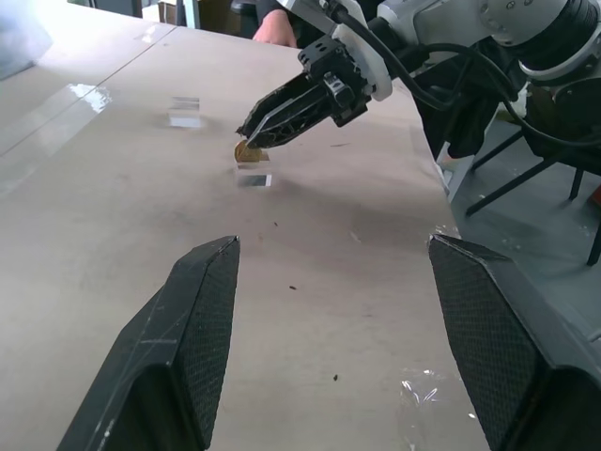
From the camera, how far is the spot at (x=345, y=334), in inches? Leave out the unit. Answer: 8.5
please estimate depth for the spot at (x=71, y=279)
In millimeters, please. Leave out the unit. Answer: 211
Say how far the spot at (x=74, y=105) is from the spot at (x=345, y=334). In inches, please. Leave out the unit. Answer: 13.5
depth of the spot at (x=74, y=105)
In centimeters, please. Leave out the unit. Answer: 36.1
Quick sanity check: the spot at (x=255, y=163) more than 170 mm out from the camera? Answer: yes
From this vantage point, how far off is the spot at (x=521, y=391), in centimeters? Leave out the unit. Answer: 6.1
